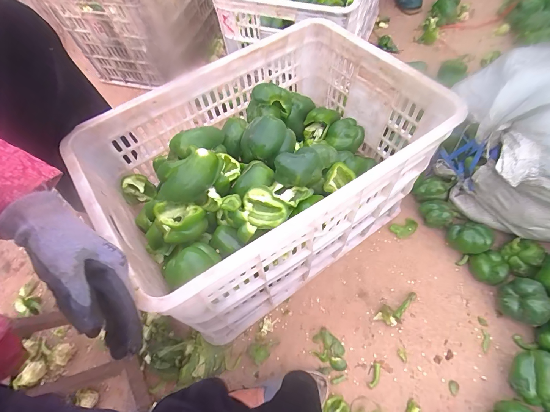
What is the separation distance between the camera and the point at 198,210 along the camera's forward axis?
44.0cm

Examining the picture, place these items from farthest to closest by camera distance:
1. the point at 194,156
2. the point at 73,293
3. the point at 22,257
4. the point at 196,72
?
1. the point at 22,257
2. the point at 196,72
3. the point at 194,156
4. the point at 73,293

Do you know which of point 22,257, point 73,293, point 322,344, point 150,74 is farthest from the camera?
point 150,74

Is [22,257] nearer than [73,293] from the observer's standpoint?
No

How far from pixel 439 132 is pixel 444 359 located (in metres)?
0.413

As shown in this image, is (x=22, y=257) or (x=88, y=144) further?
(x=22, y=257)

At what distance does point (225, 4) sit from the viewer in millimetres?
697

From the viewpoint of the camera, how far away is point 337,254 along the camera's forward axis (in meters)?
0.615

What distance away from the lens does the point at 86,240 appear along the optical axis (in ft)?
0.878

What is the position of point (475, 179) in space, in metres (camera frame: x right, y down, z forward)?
(0.369, -0.049, 0.540)

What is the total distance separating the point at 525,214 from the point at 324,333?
1.352 feet

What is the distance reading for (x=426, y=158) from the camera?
47.6cm

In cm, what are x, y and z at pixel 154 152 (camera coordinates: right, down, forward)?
(-23.9, -10.6, 58.5)

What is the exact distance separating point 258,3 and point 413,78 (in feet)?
1.286

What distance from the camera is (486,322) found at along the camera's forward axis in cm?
55.6

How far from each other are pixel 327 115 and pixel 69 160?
47.7 centimetres

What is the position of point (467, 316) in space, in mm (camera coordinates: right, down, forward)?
(371, 213, 565)

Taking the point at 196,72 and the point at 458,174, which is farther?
the point at 458,174

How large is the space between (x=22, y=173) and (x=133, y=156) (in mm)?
296

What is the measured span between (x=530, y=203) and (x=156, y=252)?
0.632 m

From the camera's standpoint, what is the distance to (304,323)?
1.896 ft

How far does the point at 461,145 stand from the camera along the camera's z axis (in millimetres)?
582

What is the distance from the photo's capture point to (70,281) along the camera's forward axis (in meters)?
0.246
